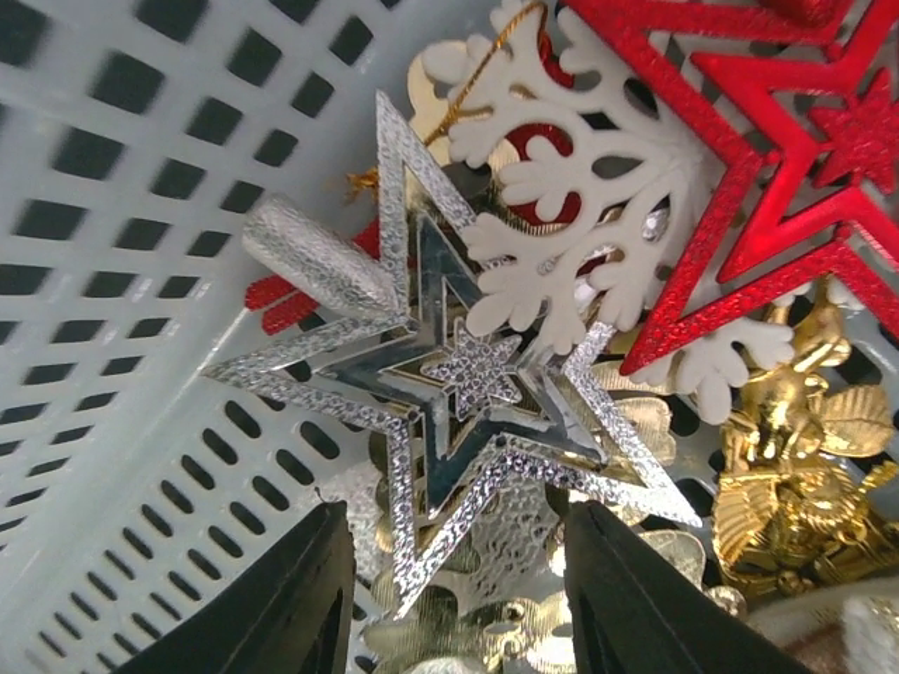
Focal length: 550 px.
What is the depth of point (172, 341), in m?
0.11
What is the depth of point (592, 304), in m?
0.09
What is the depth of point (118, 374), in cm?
10.5
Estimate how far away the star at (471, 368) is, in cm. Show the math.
Actual size ≈ 1.5 cm
Endpoints: (422, 370), (507, 368)
Size in the image = √((507 - 422)² + (370 - 368)²) = 85 px
Depth = focal length · actual size / size in the image = 550 · 1.5 / 85 = 9.7 cm
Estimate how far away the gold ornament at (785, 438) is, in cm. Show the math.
Actual size ≈ 2.8 cm
Endpoints: (722, 438), (889, 438)
Size in the image = 889 - 722 = 167 px
Depth = focal length · actual size / size in the image = 550 · 2.8 / 167 = 9.2 cm
